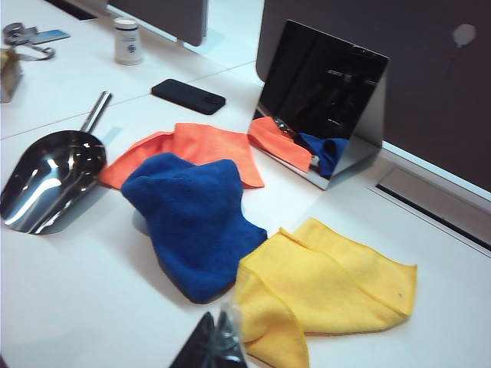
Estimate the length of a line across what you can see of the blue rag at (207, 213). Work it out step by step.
Real size ~ 14.1 cm
Edge pixels: (153, 243), (241, 196)
Size in pixels = sqrt((241 - 153)**2 + (243 - 196)**2) = 100 px
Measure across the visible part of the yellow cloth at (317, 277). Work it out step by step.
Real size ~ 14.7 cm
Edge pixels: (295, 231), (343, 332)
Size in pixels = sqrt((343 - 295)**2 + (332 - 231)**2) = 112 px
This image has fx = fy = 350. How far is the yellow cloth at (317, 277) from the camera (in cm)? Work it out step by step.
Distance = focal length * real size / size in pixels = 350 * 14.7 / 112 = 45.9 cm
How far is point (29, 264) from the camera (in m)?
0.429
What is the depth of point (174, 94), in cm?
78.9
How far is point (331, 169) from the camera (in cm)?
59.4
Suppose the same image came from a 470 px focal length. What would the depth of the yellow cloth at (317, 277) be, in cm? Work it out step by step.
Distance = focal length * real size / size in pixels = 470 * 14.7 / 112 = 61.7 cm
